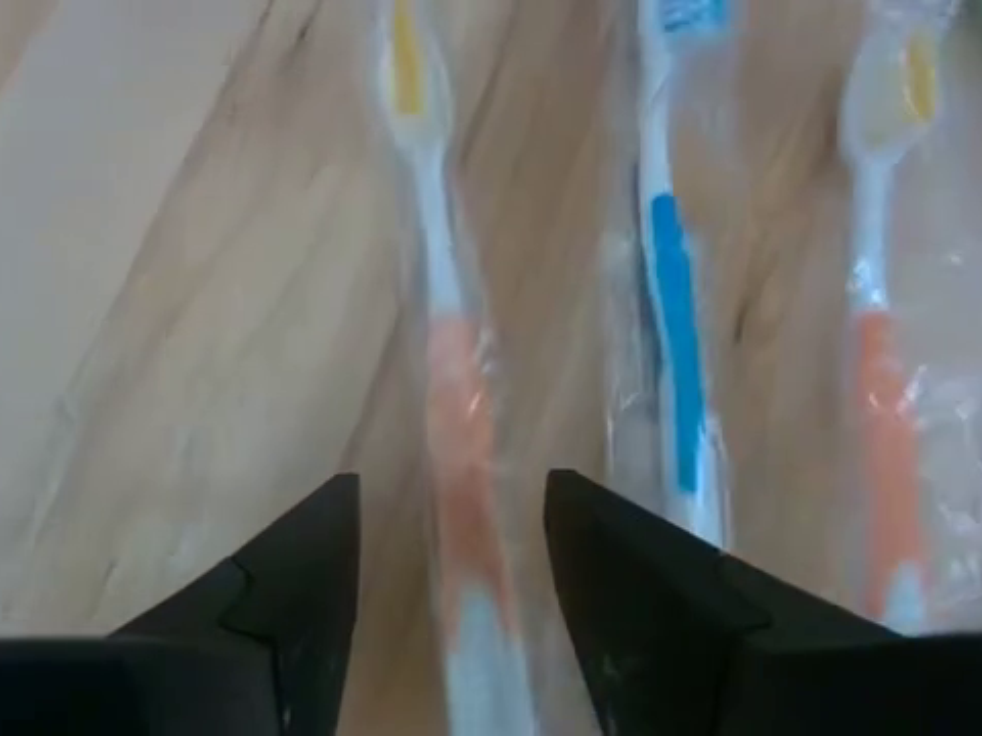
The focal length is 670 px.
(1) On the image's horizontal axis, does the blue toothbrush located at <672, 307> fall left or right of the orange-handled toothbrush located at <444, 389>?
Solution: right
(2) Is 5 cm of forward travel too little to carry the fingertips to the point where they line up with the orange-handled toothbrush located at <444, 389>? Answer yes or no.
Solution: no
